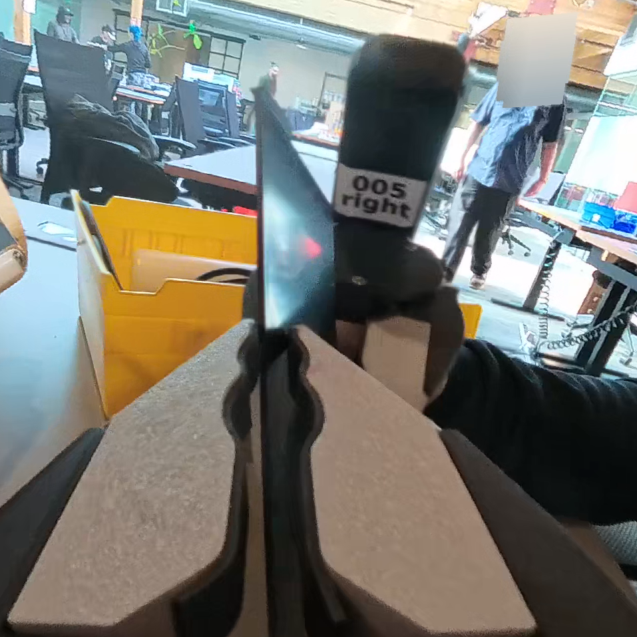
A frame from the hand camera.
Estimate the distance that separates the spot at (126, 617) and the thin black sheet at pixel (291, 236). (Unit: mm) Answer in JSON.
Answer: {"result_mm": 102}
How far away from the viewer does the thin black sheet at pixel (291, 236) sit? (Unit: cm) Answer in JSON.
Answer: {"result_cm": 14.3}
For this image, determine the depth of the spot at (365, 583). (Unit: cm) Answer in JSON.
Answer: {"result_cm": 6.6}
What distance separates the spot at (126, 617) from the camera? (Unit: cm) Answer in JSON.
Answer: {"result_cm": 5.9}
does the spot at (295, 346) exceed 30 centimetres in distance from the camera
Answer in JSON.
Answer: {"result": false}
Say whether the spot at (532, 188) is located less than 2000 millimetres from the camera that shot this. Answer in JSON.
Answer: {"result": false}
